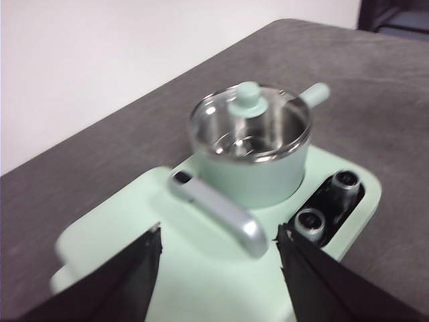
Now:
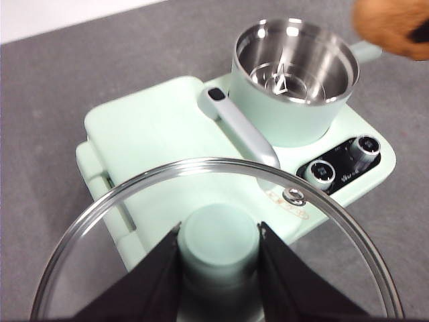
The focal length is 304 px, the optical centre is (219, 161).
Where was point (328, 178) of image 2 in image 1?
[319, 225]
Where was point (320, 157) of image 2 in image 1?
[305, 206]
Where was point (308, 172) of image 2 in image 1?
[297, 226]
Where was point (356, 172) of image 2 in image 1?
[346, 209]
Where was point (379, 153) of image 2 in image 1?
[360, 183]
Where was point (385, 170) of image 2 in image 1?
[374, 198]
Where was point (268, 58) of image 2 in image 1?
[225, 129]
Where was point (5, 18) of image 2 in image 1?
out of view
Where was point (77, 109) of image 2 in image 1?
[56, 233]
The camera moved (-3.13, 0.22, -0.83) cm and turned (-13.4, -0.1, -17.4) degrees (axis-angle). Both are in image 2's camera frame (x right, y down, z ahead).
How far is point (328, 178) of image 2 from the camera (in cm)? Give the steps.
Same point in image 1: (319, 225)
Lens distortion: small
Without the rotation = (319, 225) rotated by (13.4, 0.1, 17.4) degrees = (304, 180)
Shift in x = 304 - 328 = -24 px
Pixels from centre = 304 - 219 = 85 px
Depth = (focal length * move right - pixels from centre * move ahead) / shift = (304 * (-3.13) - 85 * (-0.83)) / (-24) = (-951.52 - (-70.55)) / (-24) = -880.97 / (-24) = 36.7 cm
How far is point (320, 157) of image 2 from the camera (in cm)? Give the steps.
Same point in image 1: (305, 206)
Lens distortion: small
Without the rotation = (305, 206) rotated by (13.4, 0.1, 17.4) degrees = (298, 159)
Shift in x = 298 - 320 = -22 px
Pixels from centre = 298 - 219 = 79 px
Depth = (focal length * move right - pixels from centre * move ahead) / shift = (304 * (-3.13) - 79 * (-0.83)) / (-22) = (-951.52 - (-65.57)) / (-22) = -885.95 / (-22) = 40.3 cm
